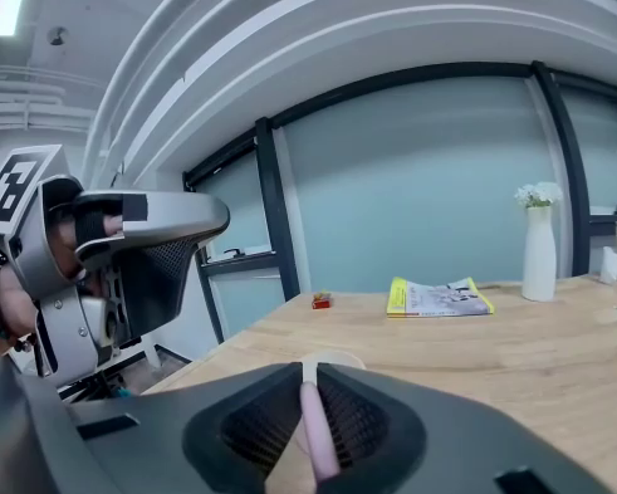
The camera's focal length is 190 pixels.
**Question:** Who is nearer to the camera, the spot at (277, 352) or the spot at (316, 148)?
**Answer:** The spot at (277, 352), I think.

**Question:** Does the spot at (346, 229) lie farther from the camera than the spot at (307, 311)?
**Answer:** yes

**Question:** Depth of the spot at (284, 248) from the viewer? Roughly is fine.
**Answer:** About 41 inches from the camera.

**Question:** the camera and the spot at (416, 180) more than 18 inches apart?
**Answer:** yes

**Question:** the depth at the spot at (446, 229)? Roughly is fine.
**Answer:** Somewhere near 30 inches.

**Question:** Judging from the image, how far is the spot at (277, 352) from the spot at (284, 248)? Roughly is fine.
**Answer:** roughly 29 inches

